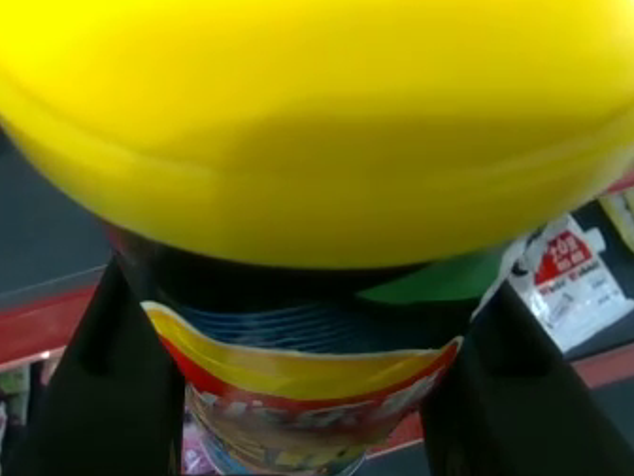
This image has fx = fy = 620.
Which of the two, the surface at 50,218 or the surface at 614,446, is further from the camera?
Answer:
The surface at 50,218.
how far the surface at 621,297 from the surface at 50,218
Answer:
67.5 centimeters.
how far between the surface at 34,184 and the surface at 614,446
Answer:
42.8 centimeters.
In this image, is the surface at 621,297 over 140 centimeters away from the camera? Answer yes or no.
Answer:
No.
Can you tell if the surface at 627,280 is closer to the camera than the surface at 497,386? Answer yes or no.
Answer:
No.
